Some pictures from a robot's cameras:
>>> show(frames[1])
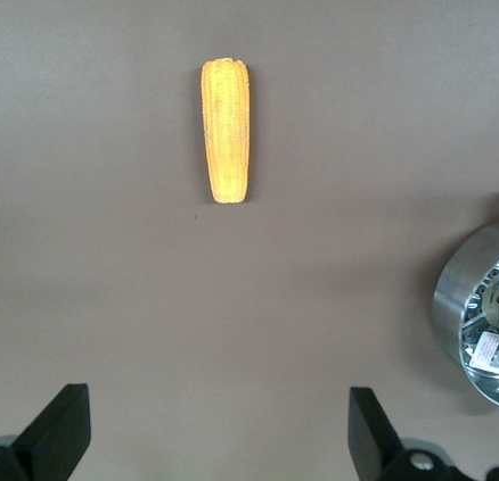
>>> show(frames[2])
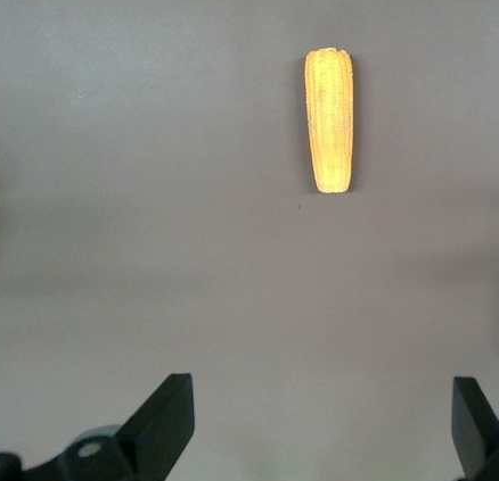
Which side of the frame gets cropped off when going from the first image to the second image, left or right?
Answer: Right.
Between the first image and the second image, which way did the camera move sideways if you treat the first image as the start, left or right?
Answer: Left.
